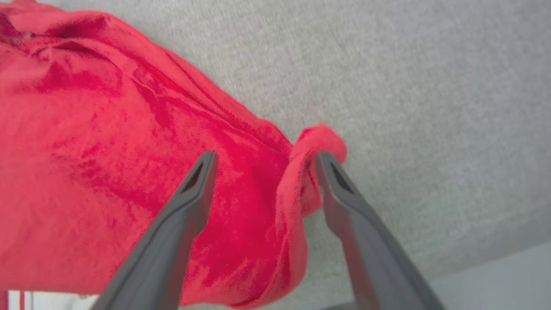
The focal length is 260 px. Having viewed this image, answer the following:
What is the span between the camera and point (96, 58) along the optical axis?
0.191 m

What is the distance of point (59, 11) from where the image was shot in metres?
0.188

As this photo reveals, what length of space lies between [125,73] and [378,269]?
0.208 m

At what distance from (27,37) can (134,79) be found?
0.114 m

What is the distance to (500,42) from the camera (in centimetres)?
13.8

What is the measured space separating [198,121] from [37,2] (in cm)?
18.7

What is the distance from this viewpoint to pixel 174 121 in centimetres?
17.8

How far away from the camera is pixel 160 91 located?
0.602ft

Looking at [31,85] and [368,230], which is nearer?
[368,230]

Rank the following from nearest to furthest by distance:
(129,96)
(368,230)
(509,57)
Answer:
(368,230)
(509,57)
(129,96)

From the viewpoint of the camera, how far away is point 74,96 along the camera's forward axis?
0.635ft

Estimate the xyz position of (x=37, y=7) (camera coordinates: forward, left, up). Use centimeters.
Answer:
(19.2, 20.4, 12.7)

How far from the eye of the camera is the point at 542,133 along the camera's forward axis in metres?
0.130

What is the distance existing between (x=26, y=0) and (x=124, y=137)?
164mm

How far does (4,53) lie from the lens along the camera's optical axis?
19.5cm

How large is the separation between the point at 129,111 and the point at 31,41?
0.382 ft

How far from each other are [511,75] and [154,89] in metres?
0.225

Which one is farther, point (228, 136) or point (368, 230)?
point (228, 136)

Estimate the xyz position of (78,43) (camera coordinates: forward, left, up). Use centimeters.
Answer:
(18.8, 15.9, 9.0)

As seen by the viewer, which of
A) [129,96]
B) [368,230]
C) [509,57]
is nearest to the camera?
[368,230]

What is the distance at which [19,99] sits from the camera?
0.194 metres

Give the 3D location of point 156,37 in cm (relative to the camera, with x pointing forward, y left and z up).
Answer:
(17.8, 8.8, 8.8)
